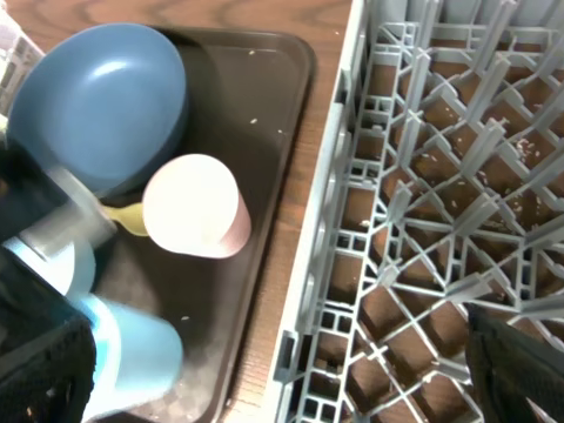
So how far away from us is the spot at (161, 338) in this picture? Tell me briefly. Somewhere near 0.302 metres.
Camera distance of the spot at (388, 102)? Answer in a sentence. It's about 0.356 metres away.
At what distance from the camera does the spot at (538, 246) appear? Tell me briefly. 0.292 metres from the camera.
Say the depth of the spot at (474, 249). Answer in a sentence. It's about 0.303 metres away.
I need the actual distance from the spot at (474, 374) to the spot at (538, 246), not the on-screen one. Tell me briefly. Around 0.256 metres, point to point.
distance camera the spot at (476, 59)
Answer in a sentence. That's 0.350 metres.
How much distance lies between the spot at (476, 59) and the spot at (474, 249), point to point? Tell me briefly. About 0.178 metres, straight-line.
How far from the spot at (92, 367) is the spot at (161, 338)? Answer in a sentence. It's about 0.222 metres.
